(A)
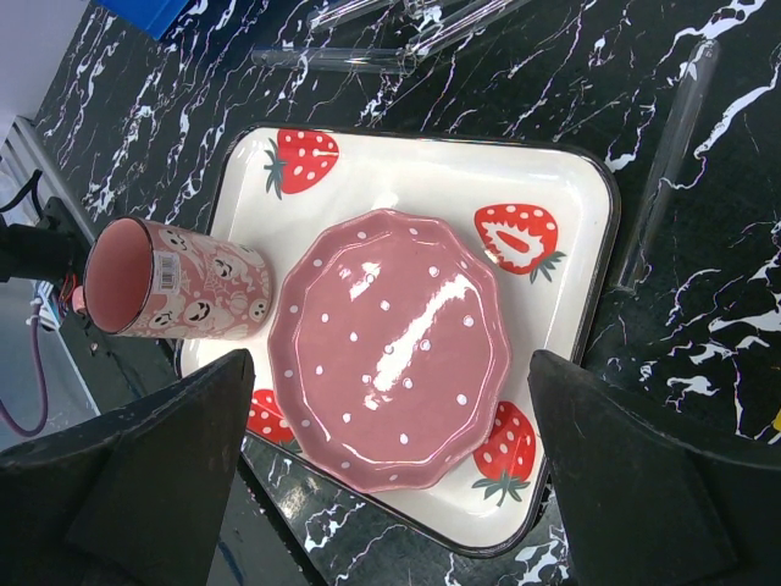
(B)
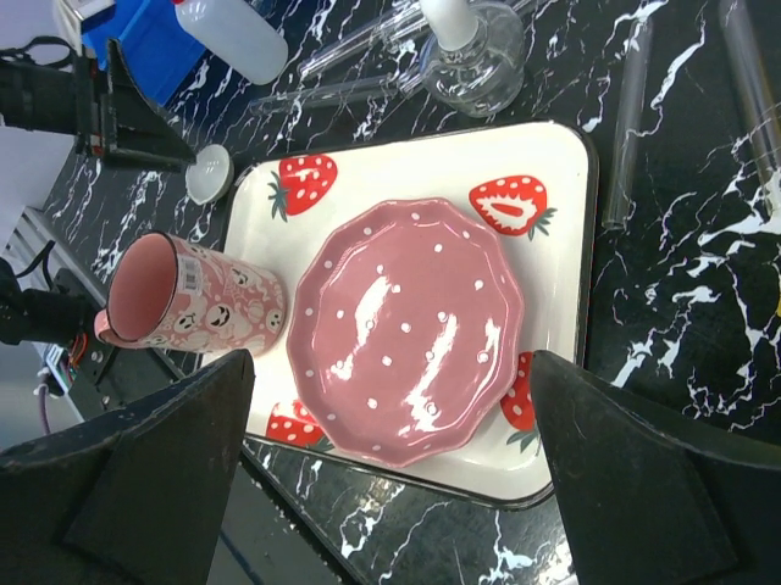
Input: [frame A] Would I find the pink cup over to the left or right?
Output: left
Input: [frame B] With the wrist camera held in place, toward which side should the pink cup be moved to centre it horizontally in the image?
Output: right
